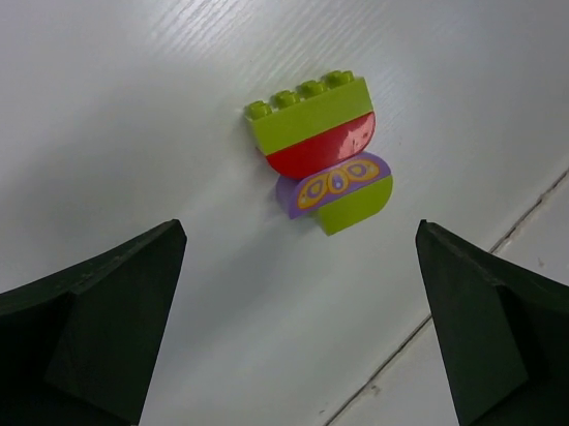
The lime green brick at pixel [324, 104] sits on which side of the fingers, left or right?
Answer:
right
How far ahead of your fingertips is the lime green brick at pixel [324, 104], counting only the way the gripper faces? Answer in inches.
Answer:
~3.2 in
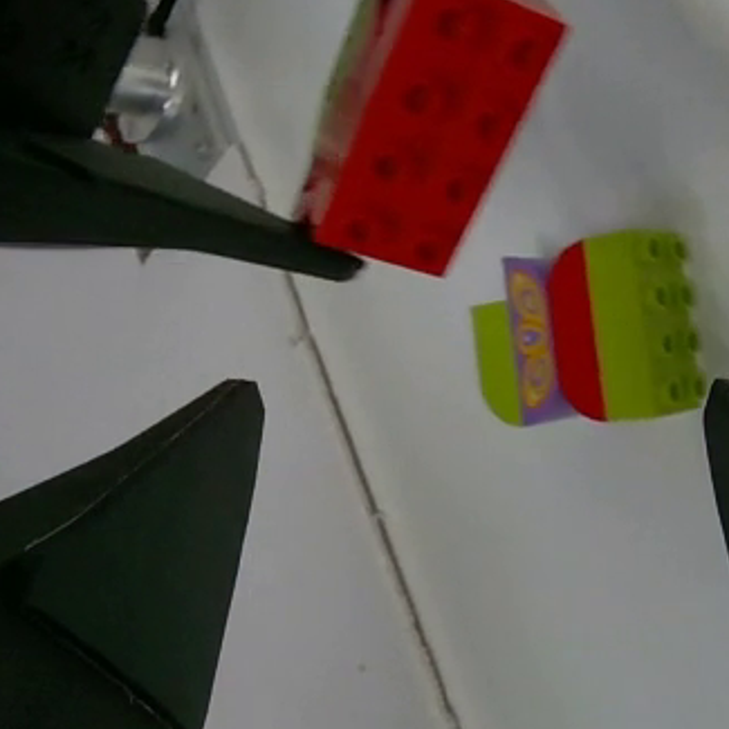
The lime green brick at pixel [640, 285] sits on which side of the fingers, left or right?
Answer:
right
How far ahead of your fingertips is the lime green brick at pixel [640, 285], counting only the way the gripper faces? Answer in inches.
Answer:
~4.3 in
